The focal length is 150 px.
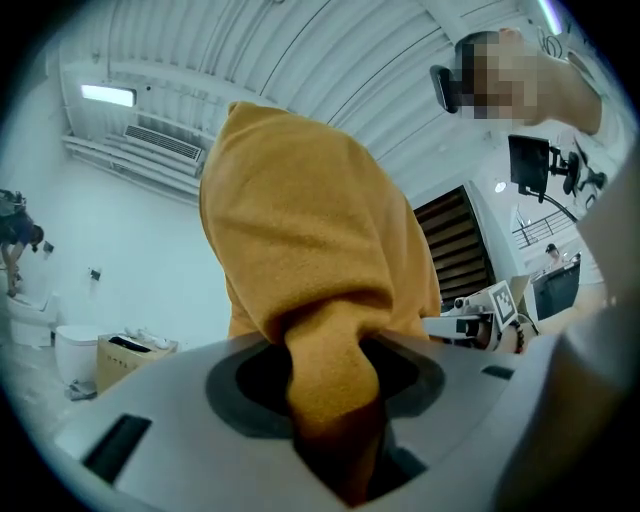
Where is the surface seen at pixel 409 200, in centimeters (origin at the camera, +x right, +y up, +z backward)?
(117.4, 72.2, -181.0)

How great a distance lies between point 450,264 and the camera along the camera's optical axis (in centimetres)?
220.7

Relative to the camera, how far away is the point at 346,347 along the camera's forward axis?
0.062 metres

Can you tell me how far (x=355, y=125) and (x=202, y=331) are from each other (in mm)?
2923

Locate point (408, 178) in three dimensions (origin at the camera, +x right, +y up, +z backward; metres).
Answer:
(1.180, 1.037, -1.782)

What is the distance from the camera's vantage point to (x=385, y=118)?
1.173 meters

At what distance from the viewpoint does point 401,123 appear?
118.4 cm

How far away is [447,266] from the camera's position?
2272mm

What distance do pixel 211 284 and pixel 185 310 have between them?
46.8cm

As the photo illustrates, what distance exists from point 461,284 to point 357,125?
3.151 metres

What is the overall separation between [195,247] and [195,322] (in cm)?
98.7

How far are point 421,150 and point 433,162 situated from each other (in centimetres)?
25.8

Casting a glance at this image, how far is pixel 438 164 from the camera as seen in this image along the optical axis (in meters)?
1.496

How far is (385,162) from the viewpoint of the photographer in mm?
1630

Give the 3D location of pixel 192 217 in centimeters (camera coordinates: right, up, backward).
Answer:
(-190.3, 53.5, -178.1)

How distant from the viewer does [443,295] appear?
2603 millimetres

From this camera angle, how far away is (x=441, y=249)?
2.228 metres
